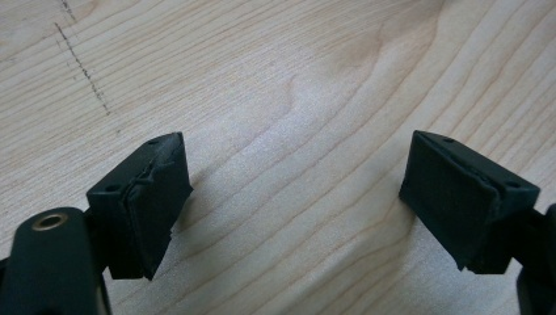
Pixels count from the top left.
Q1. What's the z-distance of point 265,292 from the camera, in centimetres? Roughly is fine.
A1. 9 centimetres

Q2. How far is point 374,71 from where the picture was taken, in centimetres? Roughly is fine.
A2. 13 centimetres

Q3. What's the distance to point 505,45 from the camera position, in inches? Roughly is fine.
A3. 5 inches

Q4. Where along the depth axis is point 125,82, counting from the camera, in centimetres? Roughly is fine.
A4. 12 centimetres

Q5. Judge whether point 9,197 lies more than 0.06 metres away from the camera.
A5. Yes

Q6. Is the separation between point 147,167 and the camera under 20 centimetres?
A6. Yes

